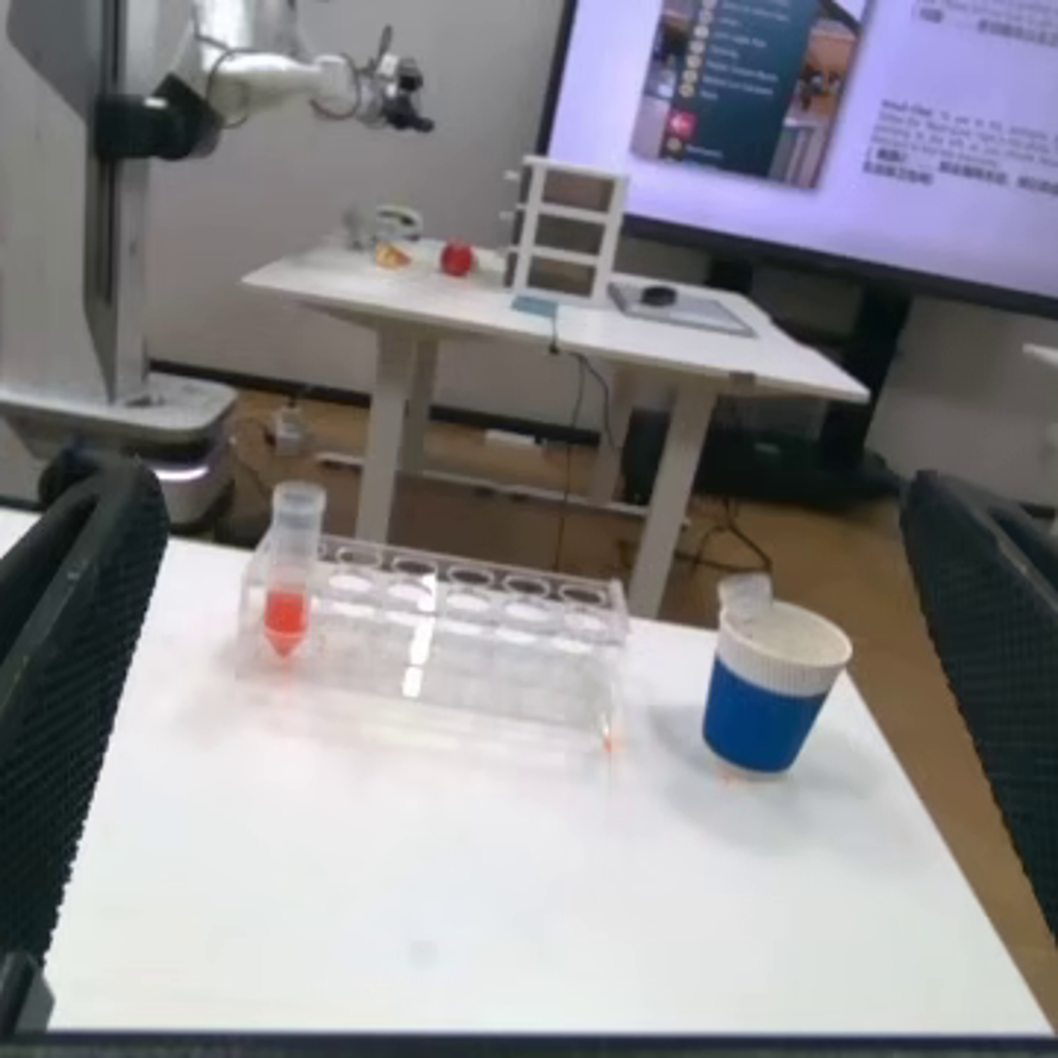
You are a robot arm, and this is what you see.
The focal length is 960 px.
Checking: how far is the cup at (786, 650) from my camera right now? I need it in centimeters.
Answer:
58.4
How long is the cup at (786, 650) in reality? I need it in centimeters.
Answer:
10.2
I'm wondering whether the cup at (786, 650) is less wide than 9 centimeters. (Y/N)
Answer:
Y
